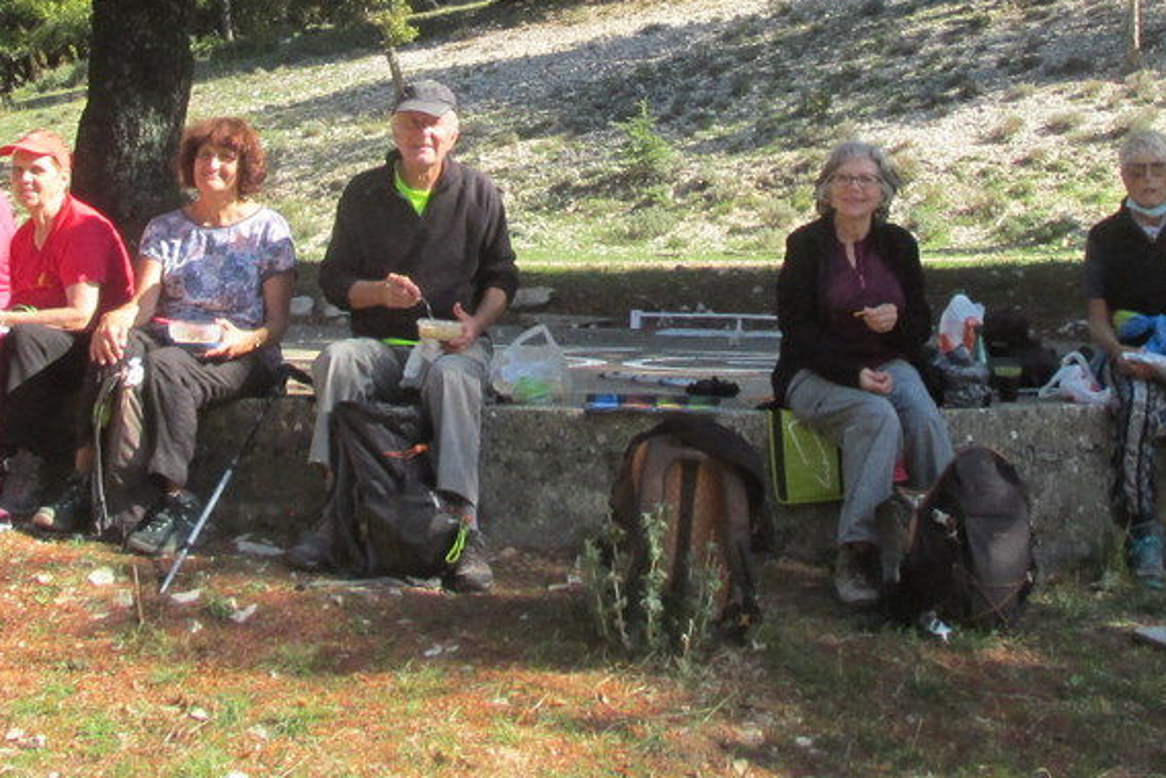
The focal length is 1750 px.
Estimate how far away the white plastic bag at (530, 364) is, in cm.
583.2
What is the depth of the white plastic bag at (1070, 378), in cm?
579.7
